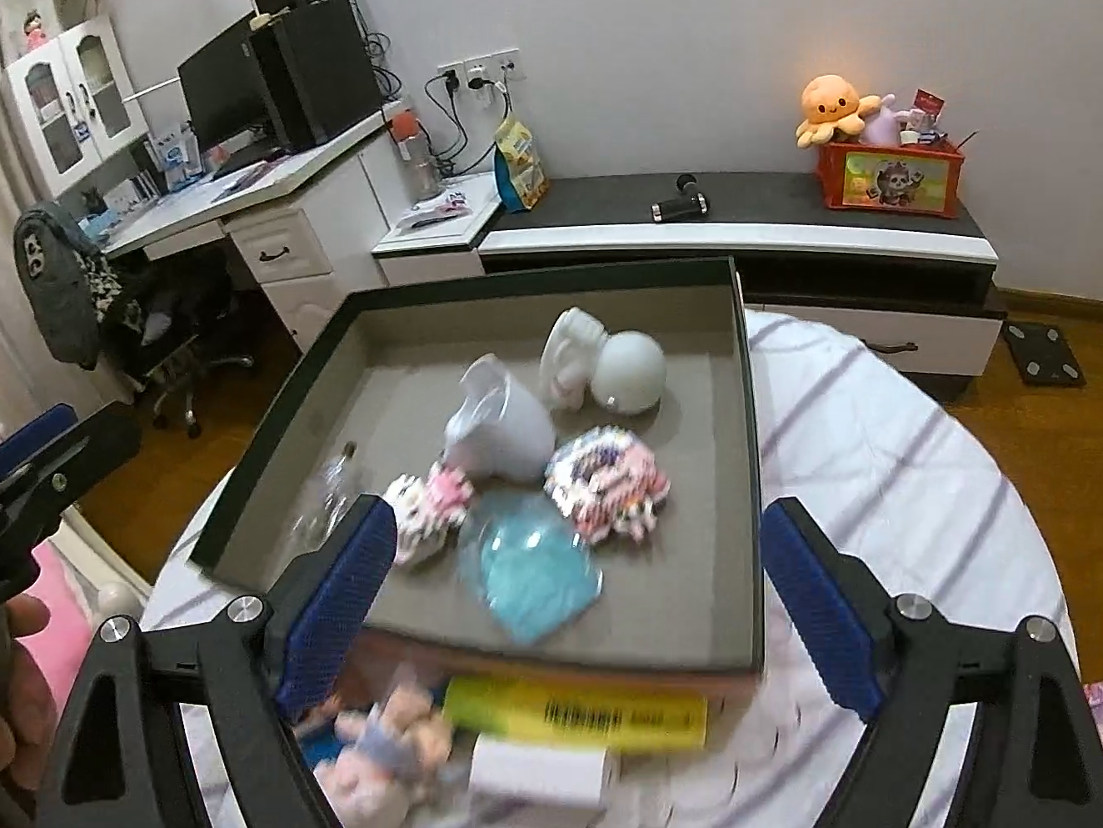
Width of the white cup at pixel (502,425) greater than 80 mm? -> no
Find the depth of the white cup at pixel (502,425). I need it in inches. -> It's about 9.5 in away.
